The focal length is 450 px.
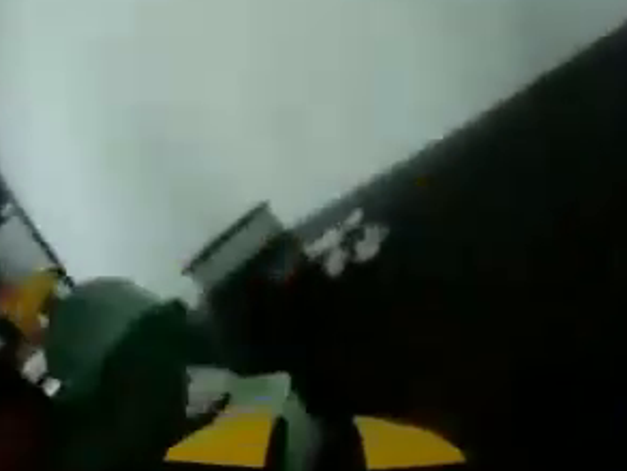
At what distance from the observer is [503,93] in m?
0.545

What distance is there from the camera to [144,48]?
86.5 centimetres

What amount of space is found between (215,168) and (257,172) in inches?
4.91

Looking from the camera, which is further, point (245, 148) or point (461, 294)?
point (245, 148)

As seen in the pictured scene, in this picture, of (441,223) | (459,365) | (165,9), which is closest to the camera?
(459,365)

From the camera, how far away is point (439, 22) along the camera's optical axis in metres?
0.531

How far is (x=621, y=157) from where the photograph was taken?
0.200 meters

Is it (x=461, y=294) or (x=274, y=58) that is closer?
(x=461, y=294)

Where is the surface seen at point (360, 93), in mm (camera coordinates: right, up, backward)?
(73, 219, -672)

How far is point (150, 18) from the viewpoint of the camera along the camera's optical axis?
2.628 ft

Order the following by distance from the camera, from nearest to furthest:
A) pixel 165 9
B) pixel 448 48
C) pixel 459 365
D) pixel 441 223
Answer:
pixel 459 365, pixel 441 223, pixel 448 48, pixel 165 9

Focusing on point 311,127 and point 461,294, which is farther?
point 311,127

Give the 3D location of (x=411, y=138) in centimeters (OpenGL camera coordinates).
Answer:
(15.2, 14.9, -67.3)

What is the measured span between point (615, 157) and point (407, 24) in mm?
430

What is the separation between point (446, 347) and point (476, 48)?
0.472 m

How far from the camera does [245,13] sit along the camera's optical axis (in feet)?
2.247

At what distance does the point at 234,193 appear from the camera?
99.8 centimetres

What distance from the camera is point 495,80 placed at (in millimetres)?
540

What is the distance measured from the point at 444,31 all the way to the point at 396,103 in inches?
5.61

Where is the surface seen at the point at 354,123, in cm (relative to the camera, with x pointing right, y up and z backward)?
(6.6, 18.1, -71.3)

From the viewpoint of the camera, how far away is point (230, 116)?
33.67 inches

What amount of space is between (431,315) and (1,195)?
82.9cm

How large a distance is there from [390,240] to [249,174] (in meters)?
0.596
